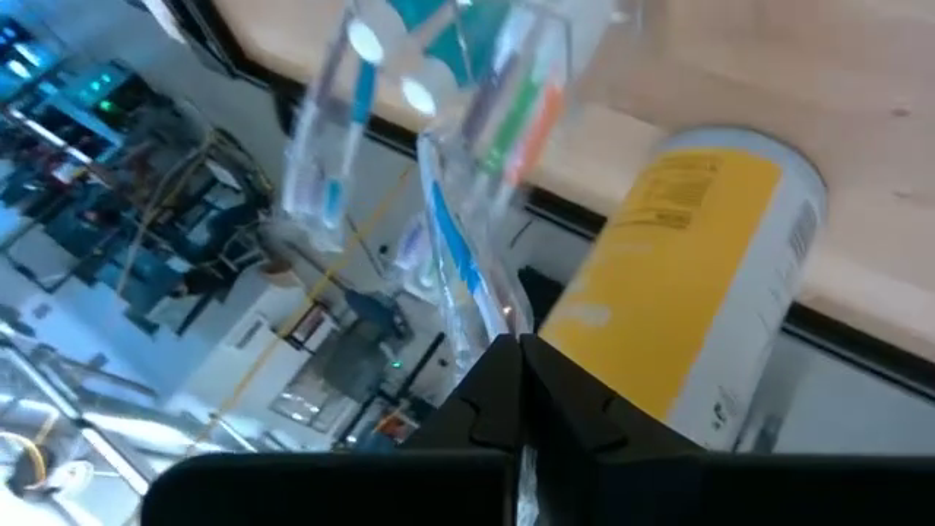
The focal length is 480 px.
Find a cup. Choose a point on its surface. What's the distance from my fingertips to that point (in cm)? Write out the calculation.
Where the fingertips would meet: at (515, 350), depth: about 11.0 cm
Cup: at (701, 278), depth: about 21.7 cm
Forward = object depth - fingertip depth = 21.7 - 11.0 = 10.7 cm
Right of the fingertips: about 9.6 cm
Down from the fingertips: about -1.4 cm
Straight-line distance = sqrt(forward^2 + right^2 + down^2) = sqrt(10.7^2 + 9.6^2 + (-1.4)^2) = 14.4 cm
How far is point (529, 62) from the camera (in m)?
0.21
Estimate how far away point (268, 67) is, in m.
0.54
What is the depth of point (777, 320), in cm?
23.0
